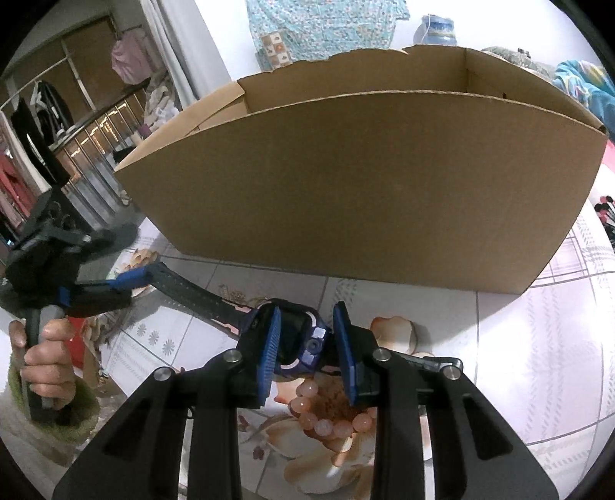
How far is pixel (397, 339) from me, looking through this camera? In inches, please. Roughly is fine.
5 in
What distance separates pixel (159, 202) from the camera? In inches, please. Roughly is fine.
6 in
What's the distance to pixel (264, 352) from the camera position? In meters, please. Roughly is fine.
0.08 m
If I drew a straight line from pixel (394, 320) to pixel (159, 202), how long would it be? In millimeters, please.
172 mm
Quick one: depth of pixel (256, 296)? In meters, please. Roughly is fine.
0.16 m
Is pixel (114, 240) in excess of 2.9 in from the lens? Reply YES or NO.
YES
